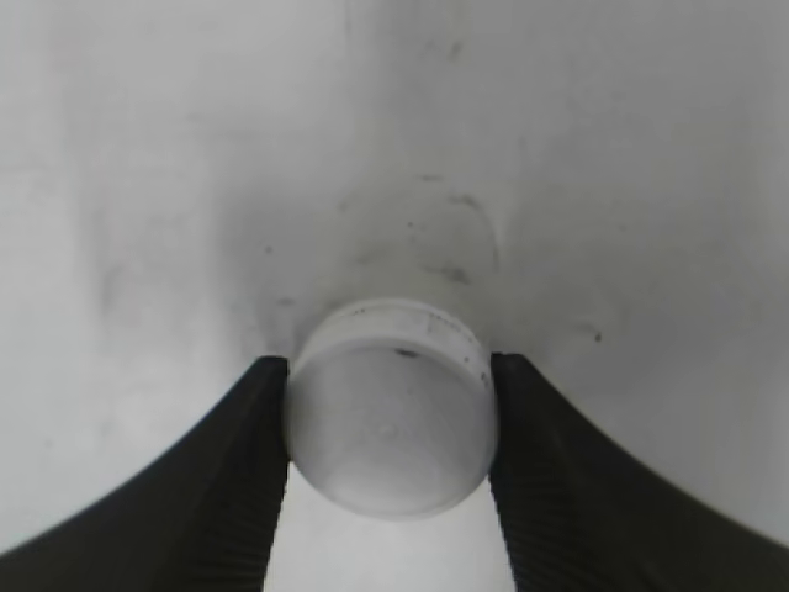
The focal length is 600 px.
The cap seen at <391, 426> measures 4 cm across.
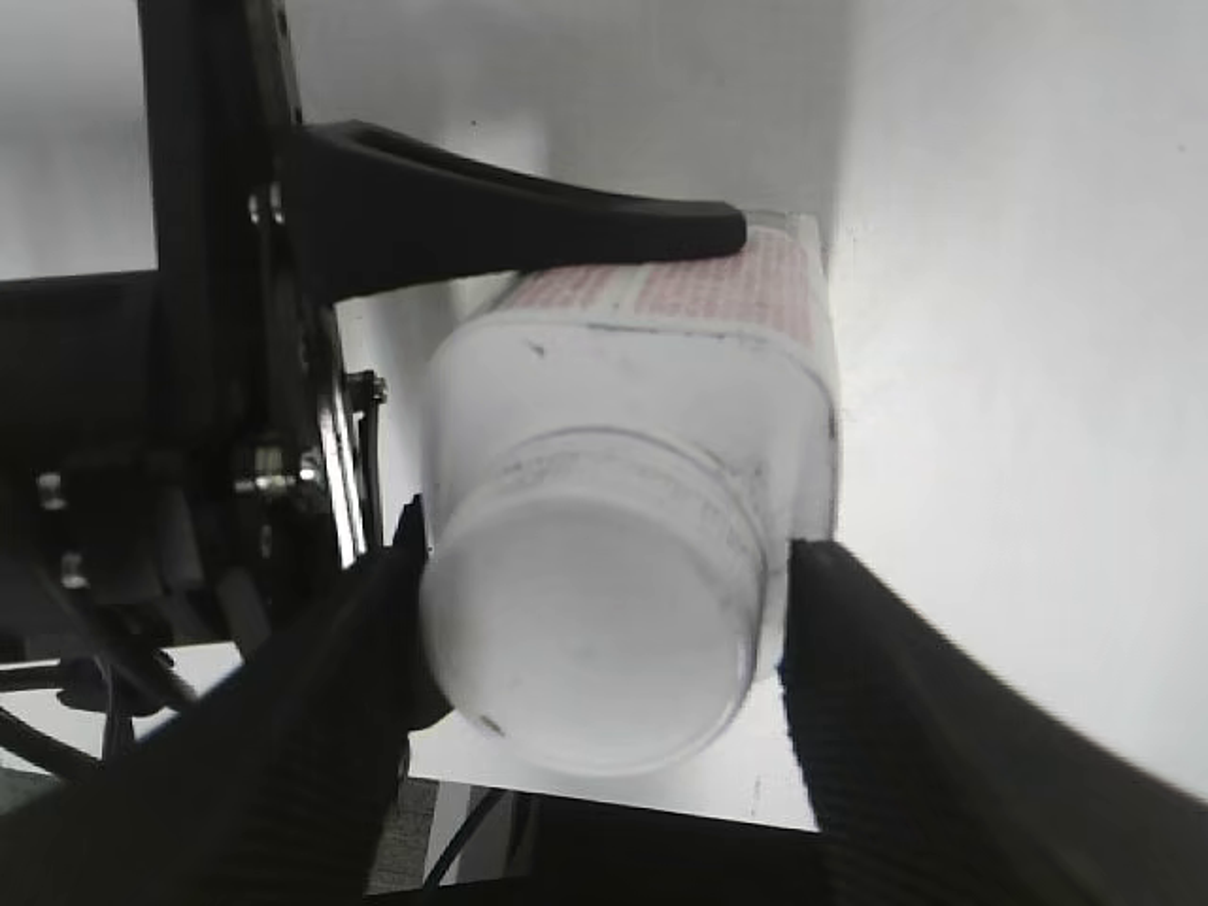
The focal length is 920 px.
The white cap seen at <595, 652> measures 3 cm across.
